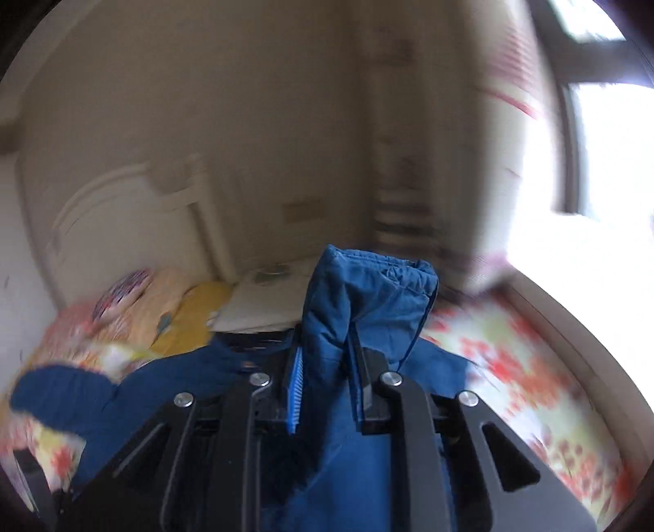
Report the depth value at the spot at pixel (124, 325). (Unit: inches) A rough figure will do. 27 in
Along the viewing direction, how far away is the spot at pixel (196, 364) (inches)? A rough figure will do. 12 in
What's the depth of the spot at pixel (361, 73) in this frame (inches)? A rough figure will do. 30 in
